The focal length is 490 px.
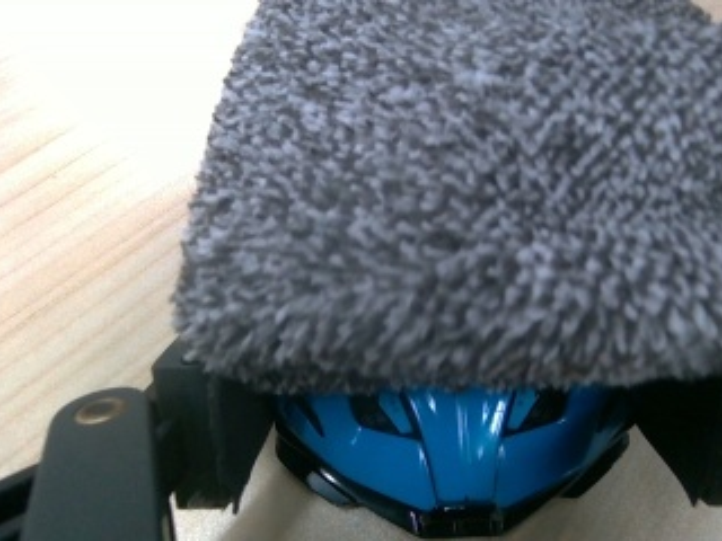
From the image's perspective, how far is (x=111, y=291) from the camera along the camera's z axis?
120mm

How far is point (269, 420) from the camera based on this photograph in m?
0.08

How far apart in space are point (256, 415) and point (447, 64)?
5.9cm

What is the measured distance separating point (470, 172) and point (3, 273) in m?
0.12

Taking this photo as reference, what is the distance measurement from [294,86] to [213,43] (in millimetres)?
121

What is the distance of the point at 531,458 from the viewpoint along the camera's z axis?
0.07m

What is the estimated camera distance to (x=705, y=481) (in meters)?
0.06

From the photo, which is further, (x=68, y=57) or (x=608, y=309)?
(x=68, y=57)

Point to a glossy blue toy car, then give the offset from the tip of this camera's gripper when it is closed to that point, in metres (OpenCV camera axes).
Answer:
[452, 442], offset (-0.005, 0.018, -0.042)

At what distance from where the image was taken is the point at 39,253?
127 mm

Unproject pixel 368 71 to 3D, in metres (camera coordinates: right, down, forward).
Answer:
(0.001, -0.026, 0.064)

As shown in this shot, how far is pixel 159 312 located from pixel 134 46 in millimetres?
103

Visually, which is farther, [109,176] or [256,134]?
[109,176]

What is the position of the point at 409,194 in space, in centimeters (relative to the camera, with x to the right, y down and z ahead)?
(0.6, -0.9, 5.6)

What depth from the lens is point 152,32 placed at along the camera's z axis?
17.1 centimetres

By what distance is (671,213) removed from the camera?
54 millimetres

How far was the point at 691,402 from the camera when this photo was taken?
0.06 m
